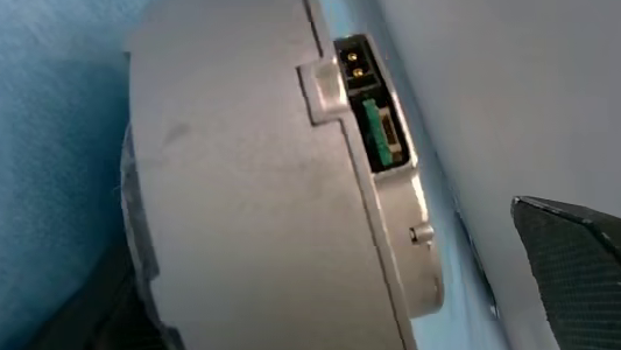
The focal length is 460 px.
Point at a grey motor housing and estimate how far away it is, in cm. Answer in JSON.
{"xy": [283, 251], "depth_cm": 6.1}
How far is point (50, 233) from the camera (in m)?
0.090
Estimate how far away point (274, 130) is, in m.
0.064
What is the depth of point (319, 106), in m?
0.065
